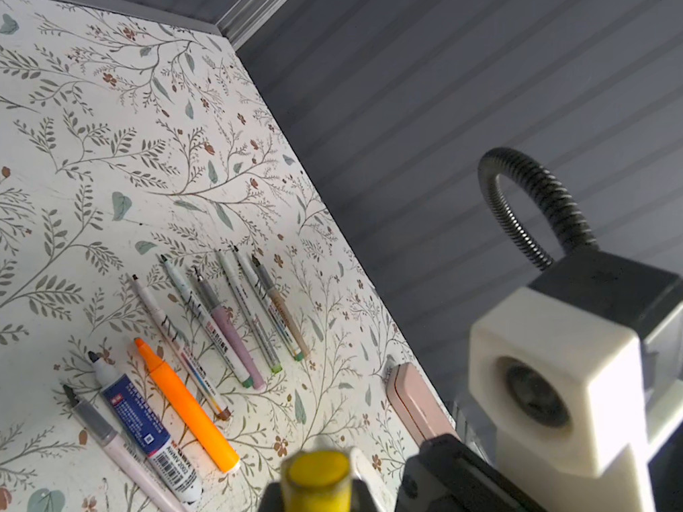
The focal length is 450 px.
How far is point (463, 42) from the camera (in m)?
0.66
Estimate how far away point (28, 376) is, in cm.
27.4
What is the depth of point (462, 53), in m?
0.67
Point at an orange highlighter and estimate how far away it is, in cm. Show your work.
Location: (187, 406)
Endpoints: (135, 339), (233, 468)
Size in pixels = sqrt((233 - 135)**2 + (468 - 339)**2) = 162 px
Real size ~ 12.0 cm
Depth = focal length * real size / size in pixels = 450 * 12.0 / 162 = 33.3 cm
